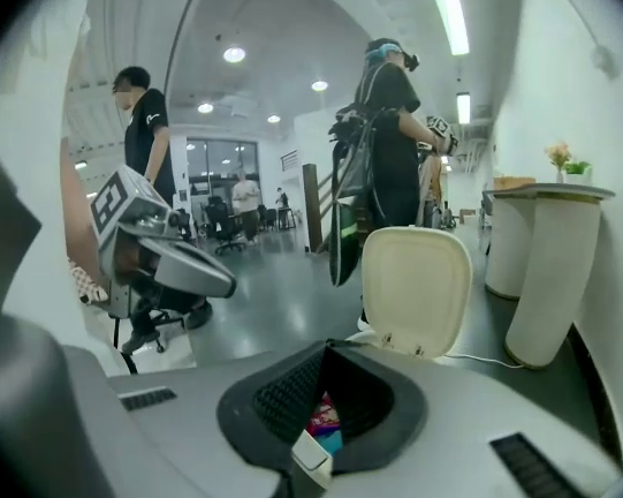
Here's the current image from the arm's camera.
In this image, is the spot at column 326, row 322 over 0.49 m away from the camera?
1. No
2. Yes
2
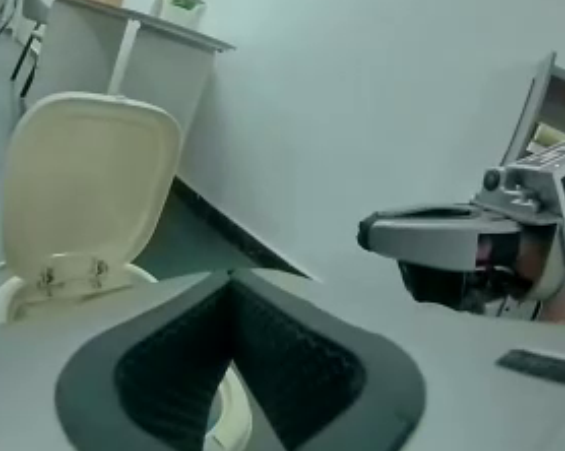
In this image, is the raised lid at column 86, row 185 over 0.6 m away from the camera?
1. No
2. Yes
1
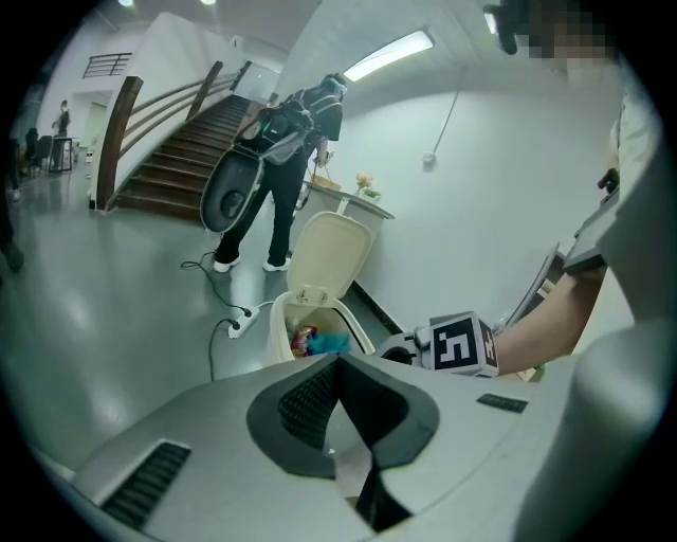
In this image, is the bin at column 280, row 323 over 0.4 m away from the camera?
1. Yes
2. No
2
